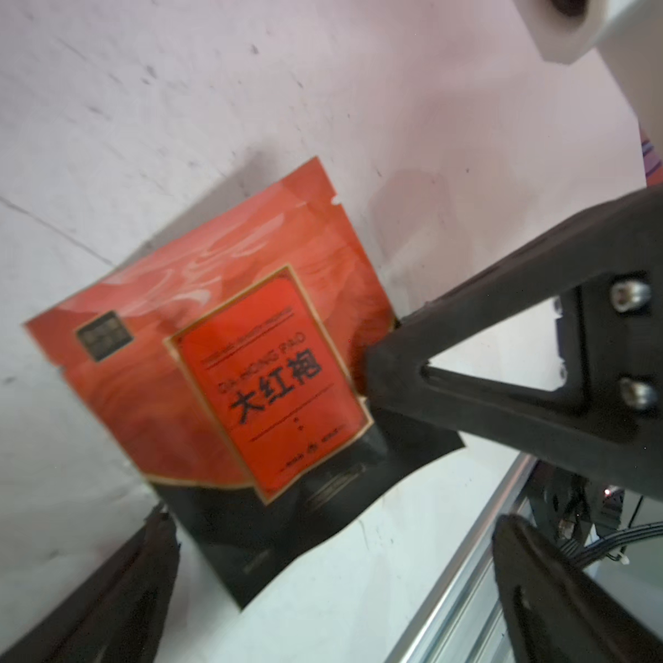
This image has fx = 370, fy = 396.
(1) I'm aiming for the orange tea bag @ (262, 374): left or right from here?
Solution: Left.
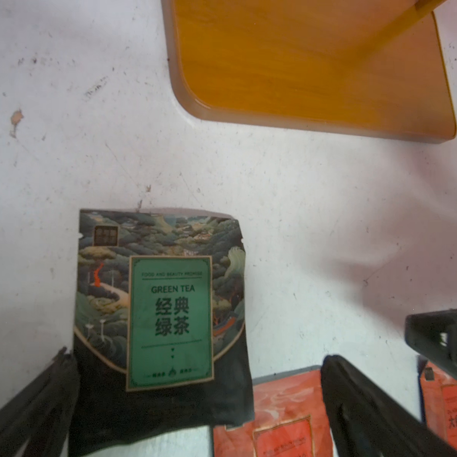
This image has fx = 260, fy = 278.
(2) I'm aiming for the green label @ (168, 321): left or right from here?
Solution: Left.
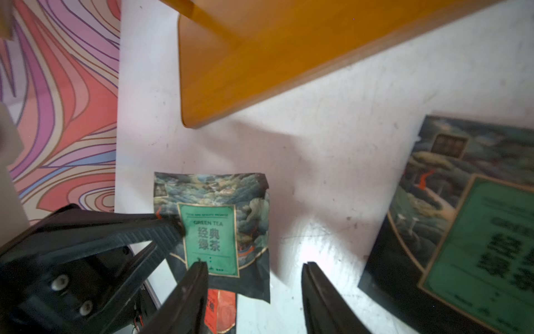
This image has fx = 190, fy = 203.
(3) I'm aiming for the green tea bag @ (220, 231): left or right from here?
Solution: Left.
